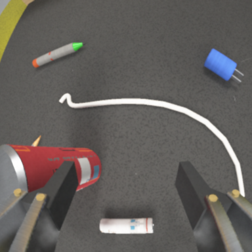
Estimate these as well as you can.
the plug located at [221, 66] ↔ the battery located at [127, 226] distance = 239 millimeters.
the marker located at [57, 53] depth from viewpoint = 234 millimeters.
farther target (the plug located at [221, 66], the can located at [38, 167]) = The plug.
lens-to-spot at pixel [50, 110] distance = 235 millimeters.
